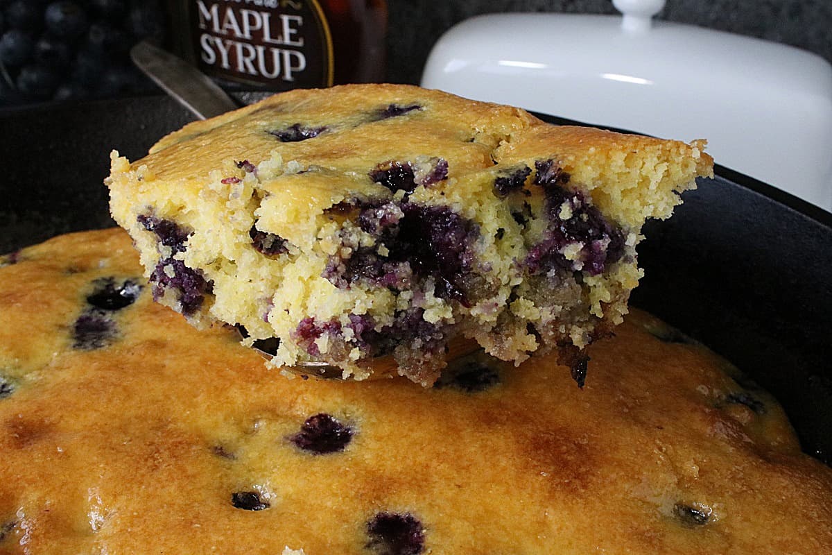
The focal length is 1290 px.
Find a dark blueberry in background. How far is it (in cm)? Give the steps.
Location: (469, 377)
Edge pixels: (437, 380), (499, 374)
Span in the image = √((499 − 437)² + (380 − 374)²) = 62 px
True span ≈ 1.2 cm
Distance from the camera = focal length × true span / span in the image = 1290 × 1.2 / 62 = 25.0 cm
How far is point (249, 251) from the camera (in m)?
0.221
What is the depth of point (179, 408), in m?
0.236
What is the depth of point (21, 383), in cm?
24.3
